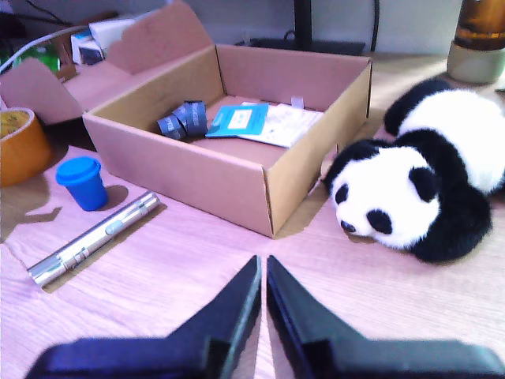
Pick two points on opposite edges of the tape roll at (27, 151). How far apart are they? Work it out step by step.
Actual span ≈ 7.9 cm
Opposite edges: (26, 108), (26, 178)
Apparent span = 178 - 108 = 70 px
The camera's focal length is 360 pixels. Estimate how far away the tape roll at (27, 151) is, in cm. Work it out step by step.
Depth = focal length × actual span / apparent span = 360 × 7.9 / 70 = 40.6 cm
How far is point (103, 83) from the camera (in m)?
0.567
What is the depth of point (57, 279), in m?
0.274
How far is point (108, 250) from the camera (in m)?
0.291
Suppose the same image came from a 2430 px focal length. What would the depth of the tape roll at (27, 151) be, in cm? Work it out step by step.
Depth = focal length × actual span / apparent span = 2430 × 7.9 / 70 = 274.2 cm
